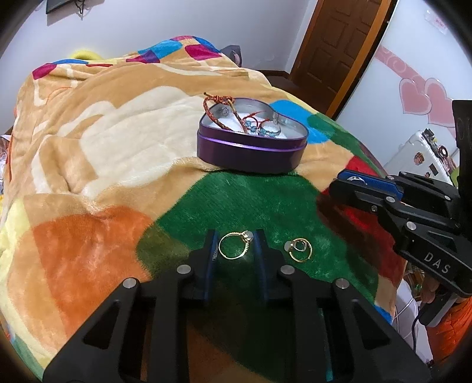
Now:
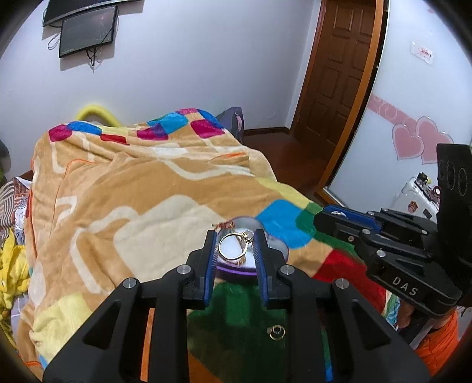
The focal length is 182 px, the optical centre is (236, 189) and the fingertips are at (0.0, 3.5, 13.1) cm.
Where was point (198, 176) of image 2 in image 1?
[190, 73]
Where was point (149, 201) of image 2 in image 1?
[129, 93]
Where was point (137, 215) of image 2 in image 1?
[112, 108]
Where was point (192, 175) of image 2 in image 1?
[183, 71]
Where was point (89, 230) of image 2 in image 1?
[56, 135]
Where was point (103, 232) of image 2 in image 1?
[71, 134]
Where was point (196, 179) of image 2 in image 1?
[188, 74]
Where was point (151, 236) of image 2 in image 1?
[126, 127]
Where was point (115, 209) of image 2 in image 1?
[89, 107]
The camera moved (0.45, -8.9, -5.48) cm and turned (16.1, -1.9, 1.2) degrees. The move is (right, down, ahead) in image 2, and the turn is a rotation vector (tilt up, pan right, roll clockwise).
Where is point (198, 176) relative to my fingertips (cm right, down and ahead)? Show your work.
Same point in image 1: (190, 73)
Lens distortion: too large to triangulate
Depth ≈ 35.3 cm
Right of the camera = (x - centre x) × depth / focal length = (198 - 236) × 35.3 / 182 = -7.4 cm
Down from the camera = (y - centre y) × depth / focal length = (176 - 189) × 35.3 / 182 = -2.5 cm
From the fingertips = (right, down, depth) - fingertips = (-7.4, -2.5, 35.3) - (0.0, 3.5, 13.1) = (-7.4, -6.0, 22.2) cm
Would closing now pinch that exact spot? no
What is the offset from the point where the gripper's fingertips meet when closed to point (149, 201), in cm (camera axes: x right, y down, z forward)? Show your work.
Same point in image 1: (129, 93)
Lens distortion: too large to triangulate
Depth ≈ 27.9 cm
Right of the camera ≈ -14.6 cm
Down from the camera ≈ 1.9 cm
From the fingertips = (right, down, depth) - fingertips = (-14.6, 1.9, 27.9) - (0.0, 3.5, 13.1) = (-14.6, -1.6, 14.8) cm
Would closing now pinch that exact spot? no
